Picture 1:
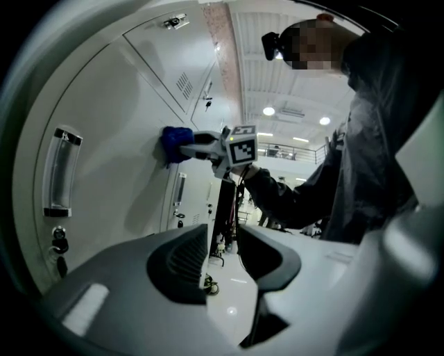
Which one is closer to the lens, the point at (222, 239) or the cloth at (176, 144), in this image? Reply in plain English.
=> In the comparison between the point at (222, 239) and the cloth at (176, 144), the closer to the camera is the cloth at (176, 144).
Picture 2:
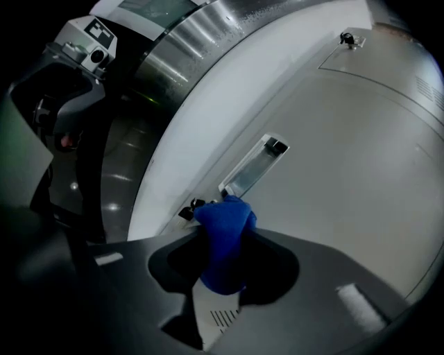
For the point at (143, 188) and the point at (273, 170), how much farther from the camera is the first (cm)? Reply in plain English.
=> The depth offset of the point at (143, 188) relative to the point at (273, 170) is 8.8 centimetres.
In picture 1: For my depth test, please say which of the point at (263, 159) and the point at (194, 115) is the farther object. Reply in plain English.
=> Of the two, the point at (263, 159) and the point at (194, 115), the farther is the point at (263, 159).
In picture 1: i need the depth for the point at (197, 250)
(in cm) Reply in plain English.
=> The depth of the point at (197, 250) is 8.0 centimetres.
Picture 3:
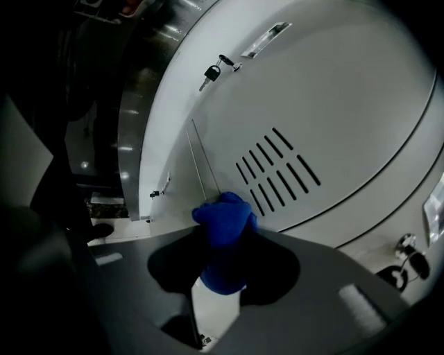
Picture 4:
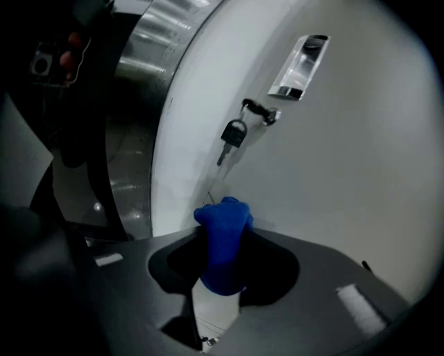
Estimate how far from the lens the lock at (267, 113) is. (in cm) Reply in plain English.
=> The scene depth at the lock at (267, 113) is 8.8 centimetres.
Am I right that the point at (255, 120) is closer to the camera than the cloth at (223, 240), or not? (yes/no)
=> no
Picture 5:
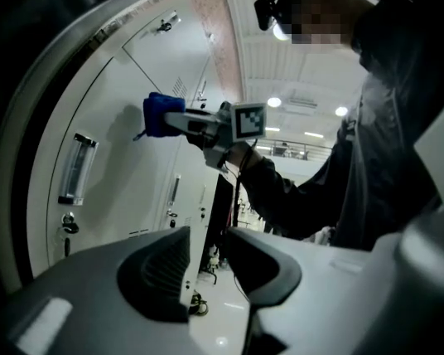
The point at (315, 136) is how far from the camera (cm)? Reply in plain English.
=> Along the camera's viewing axis, the point at (315, 136) is 467.6 centimetres out.
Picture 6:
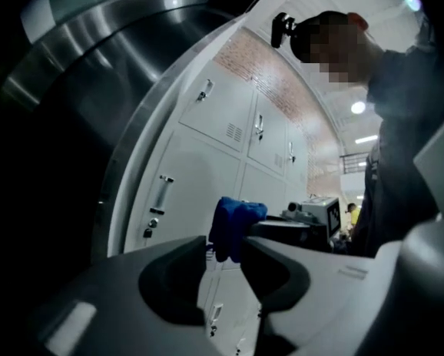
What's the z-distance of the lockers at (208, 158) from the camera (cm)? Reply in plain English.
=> The distance from the camera to the lockers at (208, 158) is 36.8 centimetres.
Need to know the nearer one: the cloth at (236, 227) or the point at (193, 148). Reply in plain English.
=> For the cloth at (236, 227) versus the point at (193, 148), closer to the camera is the cloth at (236, 227).
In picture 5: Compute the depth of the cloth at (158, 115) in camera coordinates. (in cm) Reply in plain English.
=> The camera sees the cloth at (158, 115) at a depth of 18.4 centimetres.
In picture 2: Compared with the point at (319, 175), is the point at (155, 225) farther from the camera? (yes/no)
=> yes
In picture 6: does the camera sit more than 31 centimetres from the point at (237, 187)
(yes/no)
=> yes
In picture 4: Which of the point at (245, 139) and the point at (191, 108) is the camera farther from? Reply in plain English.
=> Of the point at (245, 139) and the point at (191, 108), the one with the larger depth is the point at (191, 108).
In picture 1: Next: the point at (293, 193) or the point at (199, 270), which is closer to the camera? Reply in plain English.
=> Of the point at (293, 193) and the point at (199, 270), nearest the camera position is the point at (199, 270).
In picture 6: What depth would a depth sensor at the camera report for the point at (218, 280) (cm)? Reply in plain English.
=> The depth of the point at (218, 280) is 32.4 centimetres.
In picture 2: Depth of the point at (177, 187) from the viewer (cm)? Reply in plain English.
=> Along the camera's viewing axis, the point at (177, 187) is 23.0 centimetres out.
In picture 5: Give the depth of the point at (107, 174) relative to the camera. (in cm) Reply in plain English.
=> From the lens, the point at (107, 174) is about 16.6 centimetres away.
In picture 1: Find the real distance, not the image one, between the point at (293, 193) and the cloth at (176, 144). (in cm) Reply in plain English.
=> The point at (293, 193) and the cloth at (176, 144) sit about 40.5 centimetres from each other.
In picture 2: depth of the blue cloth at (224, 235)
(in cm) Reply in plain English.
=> The z-distance from the camera to the blue cloth at (224, 235) is 7.8 centimetres.
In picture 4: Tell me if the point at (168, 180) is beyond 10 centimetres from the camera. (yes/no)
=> yes
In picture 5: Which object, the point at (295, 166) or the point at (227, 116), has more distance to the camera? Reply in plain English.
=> Seen from the camera, of the point at (295, 166) and the point at (227, 116) the further one is the point at (295, 166).
